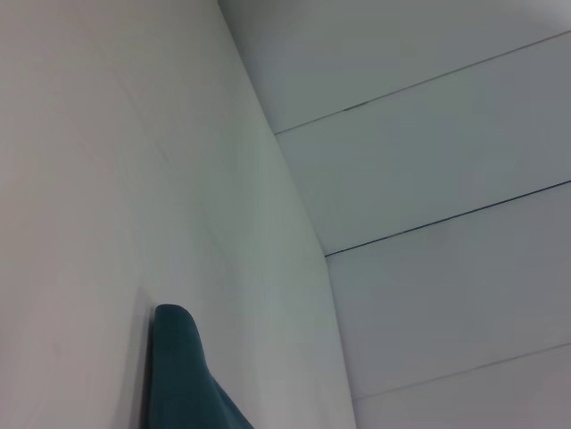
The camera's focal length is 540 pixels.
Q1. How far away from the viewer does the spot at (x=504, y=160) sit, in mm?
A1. 1166

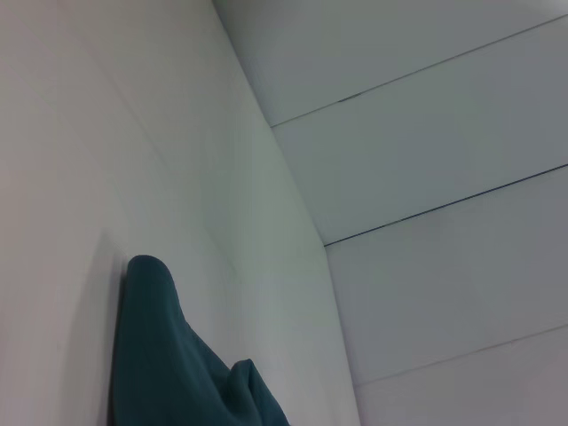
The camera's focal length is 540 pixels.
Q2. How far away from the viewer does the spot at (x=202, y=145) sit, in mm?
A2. 604

